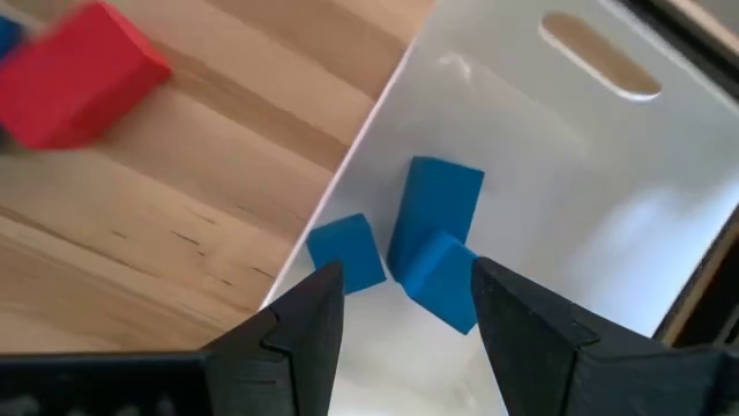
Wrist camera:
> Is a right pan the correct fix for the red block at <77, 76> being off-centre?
no
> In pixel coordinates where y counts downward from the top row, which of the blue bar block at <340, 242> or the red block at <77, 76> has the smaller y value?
the red block
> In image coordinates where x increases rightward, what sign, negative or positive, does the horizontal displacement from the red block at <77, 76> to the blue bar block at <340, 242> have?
positive
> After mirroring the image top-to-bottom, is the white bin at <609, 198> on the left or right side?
right
